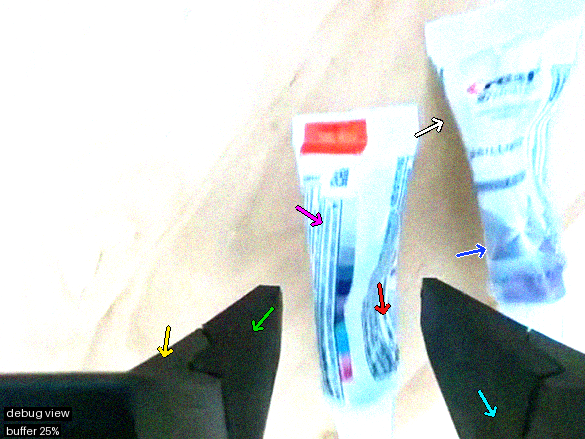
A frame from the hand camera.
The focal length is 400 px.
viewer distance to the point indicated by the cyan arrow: 0.068 m
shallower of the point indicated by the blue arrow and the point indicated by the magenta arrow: The point indicated by the magenta arrow
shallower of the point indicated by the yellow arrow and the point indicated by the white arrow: The point indicated by the yellow arrow
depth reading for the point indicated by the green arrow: 0.075 m
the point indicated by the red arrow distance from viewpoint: 0.105 m
